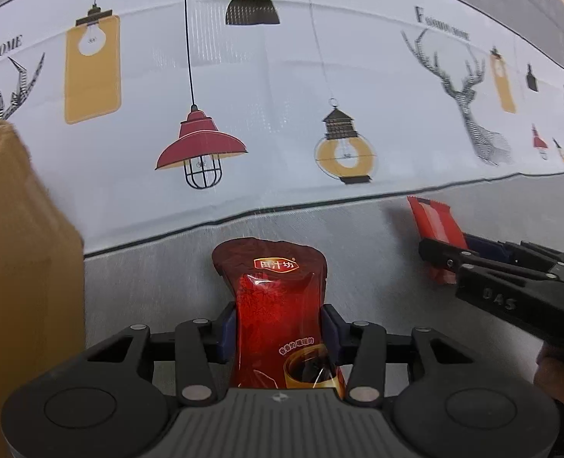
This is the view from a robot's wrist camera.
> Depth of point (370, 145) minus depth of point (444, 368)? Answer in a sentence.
Depth-wise, point (370, 145) exceeds point (444, 368) by 21.0 cm.
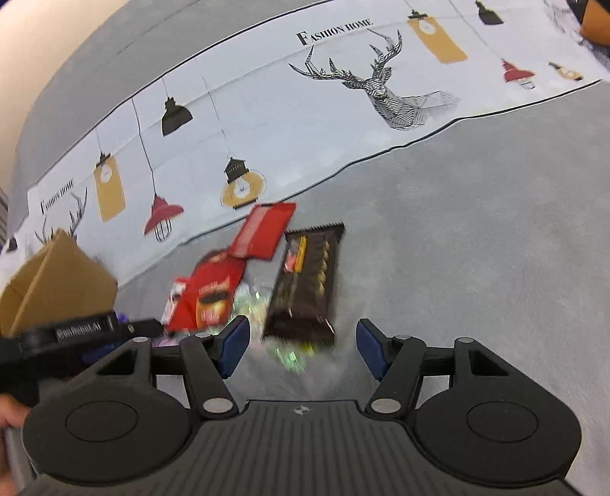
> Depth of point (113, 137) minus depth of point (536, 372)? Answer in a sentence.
Depth-wise, point (113, 137) exceeds point (536, 372) by 27.4 cm.
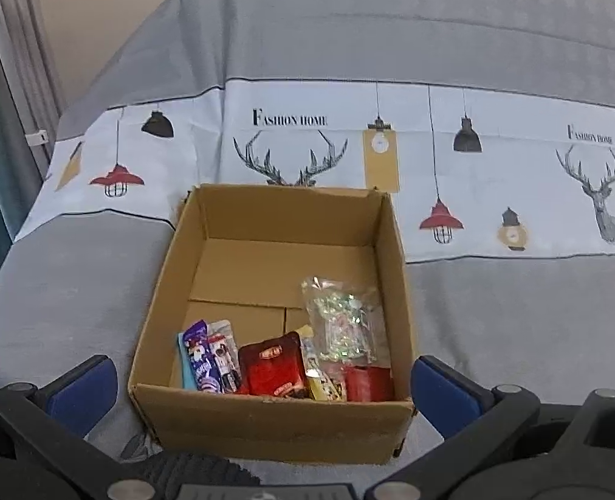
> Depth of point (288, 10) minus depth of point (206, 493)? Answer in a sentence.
Depth-wise, point (288, 10) exceeds point (206, 493) by 67.6 cm.
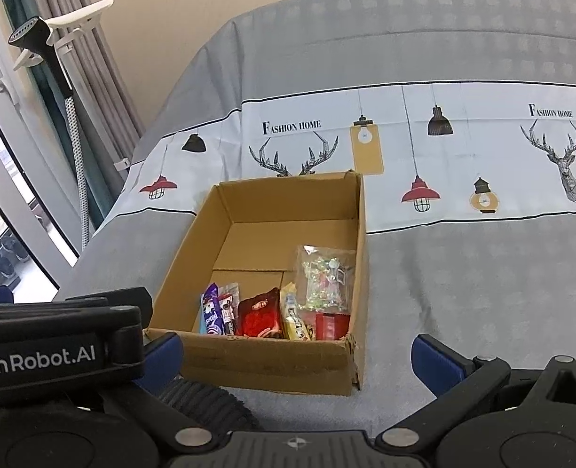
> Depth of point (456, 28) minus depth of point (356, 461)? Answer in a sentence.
Depth-wise, point (456, 28) exceeds point (356, 461) by 58.1 cm.
